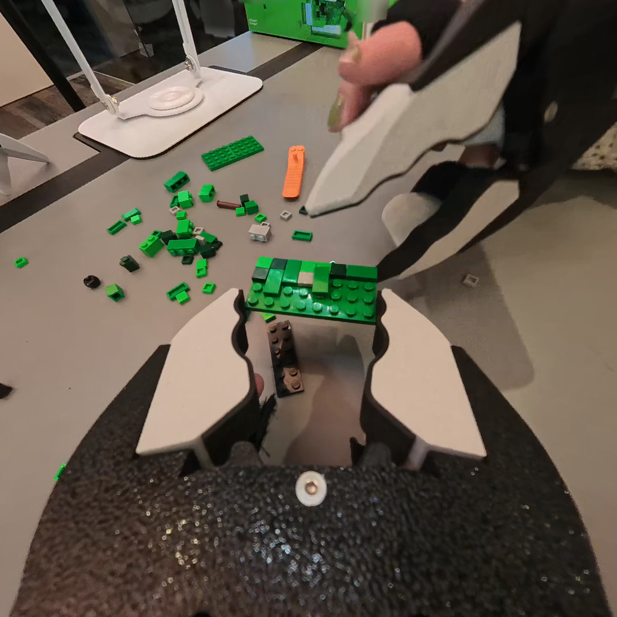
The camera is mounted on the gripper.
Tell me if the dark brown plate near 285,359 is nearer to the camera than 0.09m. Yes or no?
No.

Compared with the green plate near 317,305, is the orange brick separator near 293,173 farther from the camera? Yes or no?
Yes.

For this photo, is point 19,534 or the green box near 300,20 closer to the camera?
Point 19,534.

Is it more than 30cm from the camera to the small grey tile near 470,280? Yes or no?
No.

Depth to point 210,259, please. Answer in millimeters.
Approximately 215mm.

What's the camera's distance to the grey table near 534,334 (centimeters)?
Approximately 16.2cm.

